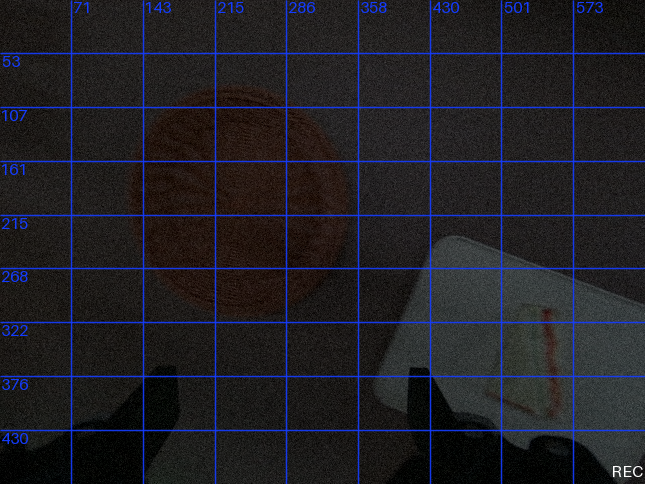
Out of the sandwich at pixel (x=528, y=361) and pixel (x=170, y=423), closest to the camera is pixel (x=170, y=423).
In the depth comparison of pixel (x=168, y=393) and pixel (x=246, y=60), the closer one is pixel (x=168, y=393).
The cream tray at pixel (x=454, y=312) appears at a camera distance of 0.543 meters.
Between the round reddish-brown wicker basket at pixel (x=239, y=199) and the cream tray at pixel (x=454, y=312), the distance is 0.338 meters.
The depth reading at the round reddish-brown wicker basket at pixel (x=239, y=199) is 0.545 meters.
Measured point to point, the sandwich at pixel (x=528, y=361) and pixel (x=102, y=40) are 0.739 meters apart.
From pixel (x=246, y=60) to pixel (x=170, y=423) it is 0.499 meters.
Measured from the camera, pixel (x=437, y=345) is 0.553 meters away.
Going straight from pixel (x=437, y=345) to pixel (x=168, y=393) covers 0.474 meters.
